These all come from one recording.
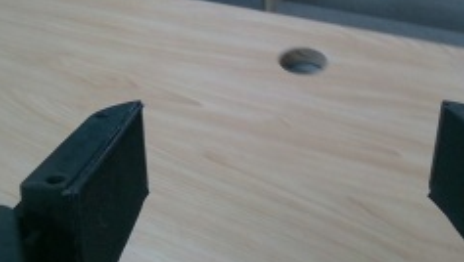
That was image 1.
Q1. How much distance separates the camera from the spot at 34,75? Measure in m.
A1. 0.445

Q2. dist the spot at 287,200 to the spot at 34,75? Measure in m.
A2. 0.299

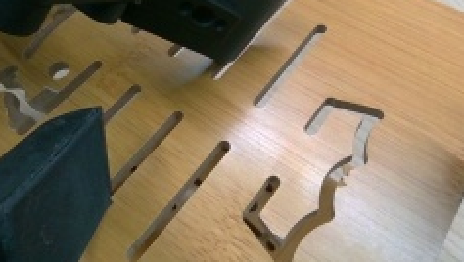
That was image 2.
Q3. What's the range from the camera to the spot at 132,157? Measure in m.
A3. 0.097

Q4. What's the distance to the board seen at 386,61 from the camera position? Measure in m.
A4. 0.101

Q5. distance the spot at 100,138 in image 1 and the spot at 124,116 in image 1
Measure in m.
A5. 0.009

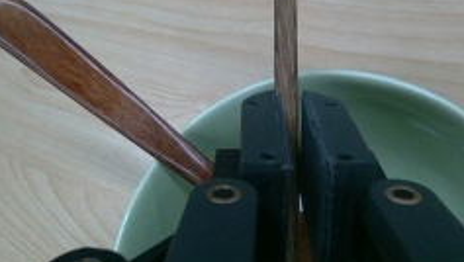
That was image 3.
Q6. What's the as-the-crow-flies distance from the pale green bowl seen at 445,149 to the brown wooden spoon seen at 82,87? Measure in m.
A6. 0.113

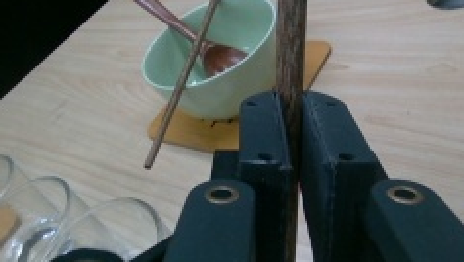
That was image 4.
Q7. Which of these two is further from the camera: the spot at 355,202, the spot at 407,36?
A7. spot at 407,36

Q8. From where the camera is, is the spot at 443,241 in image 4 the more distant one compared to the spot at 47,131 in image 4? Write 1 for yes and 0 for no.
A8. 0

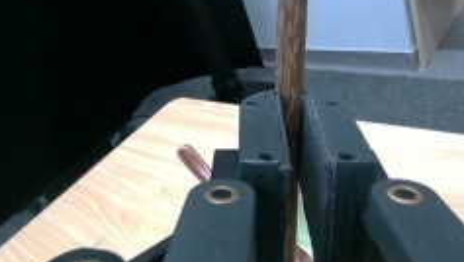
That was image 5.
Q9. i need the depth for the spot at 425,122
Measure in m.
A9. 1.353

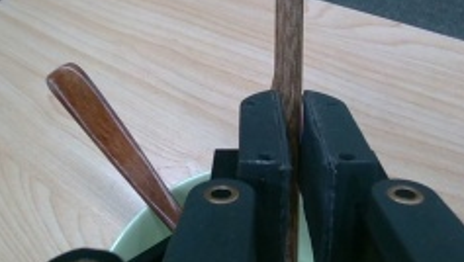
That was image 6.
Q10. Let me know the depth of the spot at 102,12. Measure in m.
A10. 0.389

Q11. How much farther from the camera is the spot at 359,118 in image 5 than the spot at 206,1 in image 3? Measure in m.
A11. 1.231

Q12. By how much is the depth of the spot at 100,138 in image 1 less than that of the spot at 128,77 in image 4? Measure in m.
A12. 0.420

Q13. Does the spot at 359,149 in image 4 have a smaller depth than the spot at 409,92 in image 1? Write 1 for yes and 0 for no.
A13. 1

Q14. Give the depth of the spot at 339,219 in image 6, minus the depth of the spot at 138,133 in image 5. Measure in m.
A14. -0.625

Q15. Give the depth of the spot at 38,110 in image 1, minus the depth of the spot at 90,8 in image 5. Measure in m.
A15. -1.106

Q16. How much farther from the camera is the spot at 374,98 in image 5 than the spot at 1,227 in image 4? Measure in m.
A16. 1.258

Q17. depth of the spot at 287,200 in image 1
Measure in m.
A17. 0.308

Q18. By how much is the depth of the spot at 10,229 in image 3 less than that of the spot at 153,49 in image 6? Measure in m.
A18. 0.109

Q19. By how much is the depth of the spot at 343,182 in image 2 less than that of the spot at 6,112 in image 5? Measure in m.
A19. 1.308

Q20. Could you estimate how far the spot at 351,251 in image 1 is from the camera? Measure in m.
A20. 0.275

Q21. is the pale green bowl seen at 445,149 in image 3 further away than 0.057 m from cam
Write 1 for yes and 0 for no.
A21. 1

